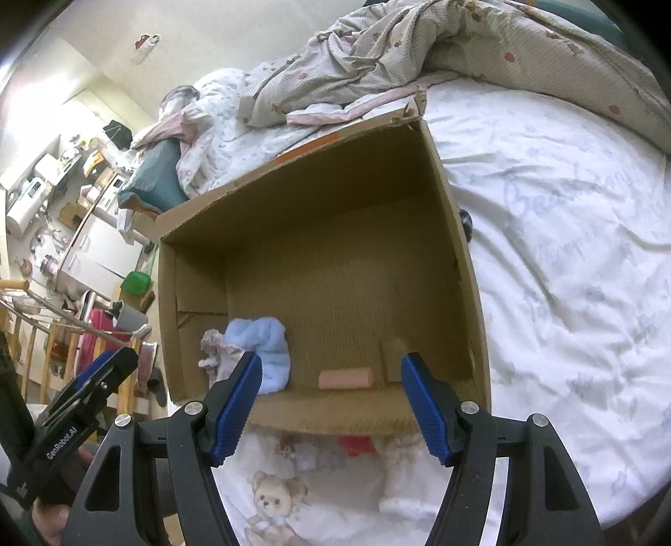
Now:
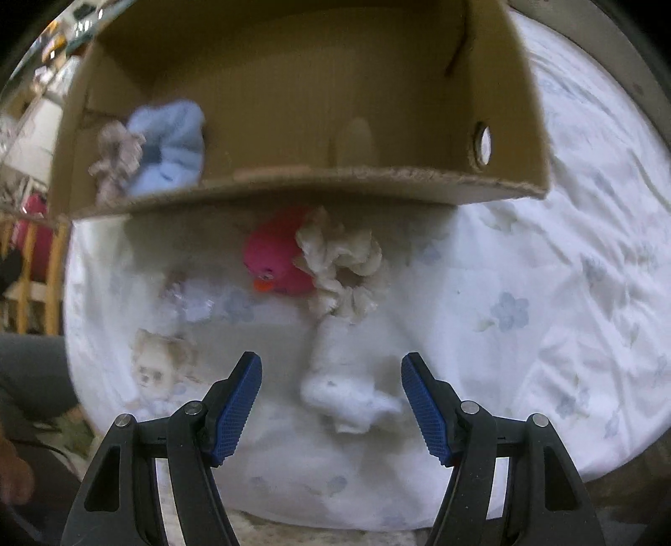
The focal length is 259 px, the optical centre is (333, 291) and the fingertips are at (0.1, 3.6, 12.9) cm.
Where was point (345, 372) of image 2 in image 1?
[404, 494]
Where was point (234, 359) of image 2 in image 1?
[334, 493]
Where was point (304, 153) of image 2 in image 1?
[363, 358]
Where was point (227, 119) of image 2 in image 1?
[301, 327]
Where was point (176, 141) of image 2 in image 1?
[268, 349]
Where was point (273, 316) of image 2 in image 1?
[359, 468]
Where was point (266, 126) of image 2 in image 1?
[332, 336]
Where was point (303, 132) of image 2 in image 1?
[360, 343]
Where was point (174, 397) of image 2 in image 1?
[292, 515]
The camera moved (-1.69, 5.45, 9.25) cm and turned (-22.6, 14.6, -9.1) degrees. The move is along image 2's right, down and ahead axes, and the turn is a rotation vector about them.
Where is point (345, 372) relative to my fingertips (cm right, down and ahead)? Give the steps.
Same point in image 1: (404, 494)
Lens distortion: too large to triangulate
Estimated depth ≈ 11.6 cm
Right of the camera ≈ 0.6 cm
Down from the camera ≈ 3.8 cm
From the fingertips = (right, down, depth) − fingertips = (0.6, 3.8, 11.6) − (0.1, 3.6, 12.9) = (0.5, 0.2, -1.3) cm
If I closed now, would that point be between the fingertips? yes
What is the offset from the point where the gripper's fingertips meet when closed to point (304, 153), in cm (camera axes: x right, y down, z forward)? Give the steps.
Same point in image 1: (363, 358)
Lens distortion: too large to triangulate
Estimated depth ≈ 14.7 cm
Right of the camera ≈ -1.9 cm
Down from the camera ≈ -8.7 cm
From the fingertips = (right, down, depth) − fingertips = (-1.9, -8.7, 14.7) − (0.1, 3.6, 12.9) = (-2.0, -12.3, 1.8) cm
If I closed now, would that point be between the fingertips? no
